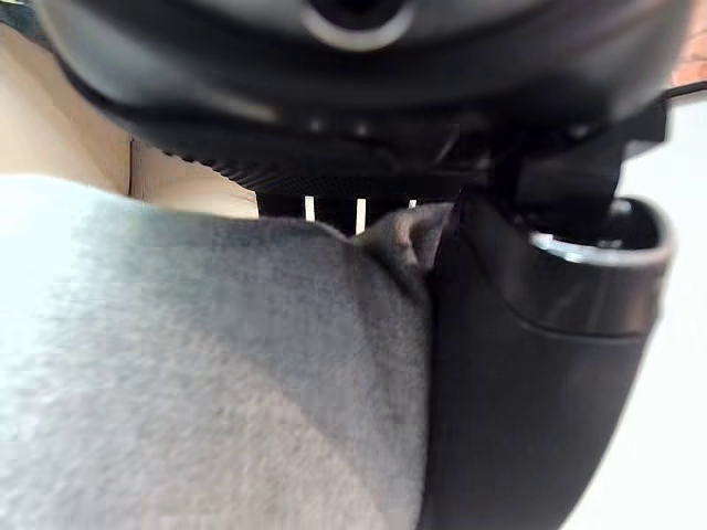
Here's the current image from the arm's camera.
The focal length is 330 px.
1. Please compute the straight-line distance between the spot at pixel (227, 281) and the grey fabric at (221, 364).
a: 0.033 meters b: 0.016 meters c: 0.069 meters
b: 0.016 meters
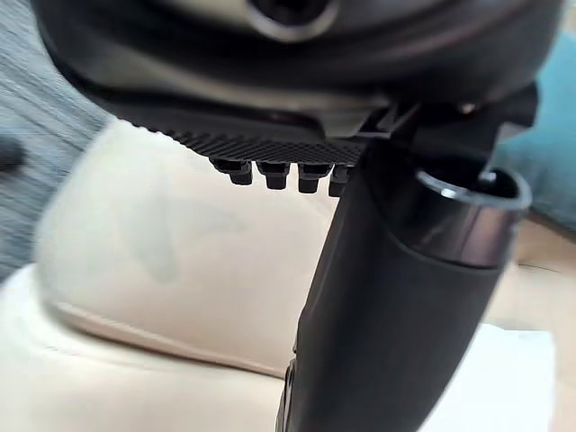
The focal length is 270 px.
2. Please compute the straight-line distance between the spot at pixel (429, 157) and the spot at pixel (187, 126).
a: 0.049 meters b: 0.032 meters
a: 0.049 meters
